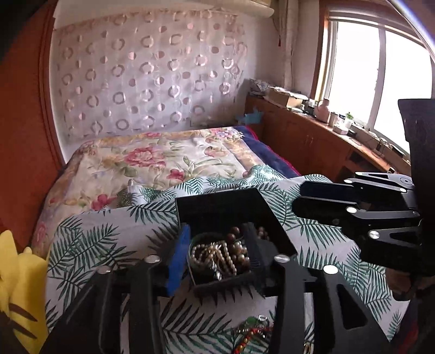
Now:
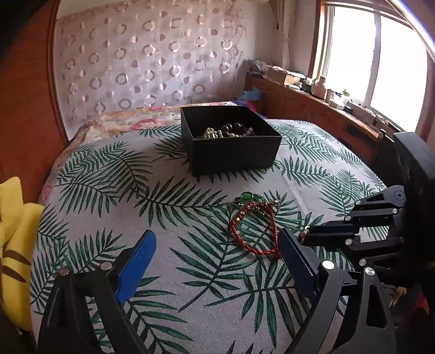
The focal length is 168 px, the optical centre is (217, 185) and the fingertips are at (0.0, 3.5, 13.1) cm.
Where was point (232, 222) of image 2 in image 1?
[236, 349]
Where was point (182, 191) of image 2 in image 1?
[185, 316]
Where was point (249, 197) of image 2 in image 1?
[253, 322]
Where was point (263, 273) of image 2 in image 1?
out of view
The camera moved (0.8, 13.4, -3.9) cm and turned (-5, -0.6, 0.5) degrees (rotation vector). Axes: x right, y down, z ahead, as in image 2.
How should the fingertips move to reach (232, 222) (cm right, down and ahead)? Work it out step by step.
Same point in image 1: (236, 349)
Lens distortion: too large to triangulate
Depth ≈ 17.0 cm
Right of the camera ≈ 1.6 cm
Down from the camera ≈ 3.9 cm
From the fingertips = (right, down, depth) - fingertips = (1.6, 3.9, 17.0) - (0.0, 3.5, 13.1) = (1.6, 0.4, 3.9) cm
Between the fingers? no
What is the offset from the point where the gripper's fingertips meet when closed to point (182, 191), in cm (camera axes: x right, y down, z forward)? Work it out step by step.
Same point in image 1: (185, 316)
Lens distortion: too large to triangulate
Depth ≈ 20.3 cm
Right of the camera = (x - centre x) · depth / focal length = (182 - 217) · 20.3 / 168 = -4.2 cm
Down from the camera = (y - centre y) · depth / focal length = (191 - 185) · 20.3 / 168 = 0.7 cm
From the fingertips = (right, down, depth) - fingertips = (-4.2, 0.7, 20.3) - (0.0, 3.5, 13.1) = (-4.2, -2.8, 7.2) cm
Between the fingers? no
